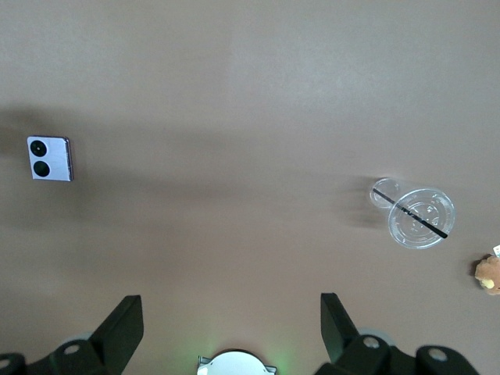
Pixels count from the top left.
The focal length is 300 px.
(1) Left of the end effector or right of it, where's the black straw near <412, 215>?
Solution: right
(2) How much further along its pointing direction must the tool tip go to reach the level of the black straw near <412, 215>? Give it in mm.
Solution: 307
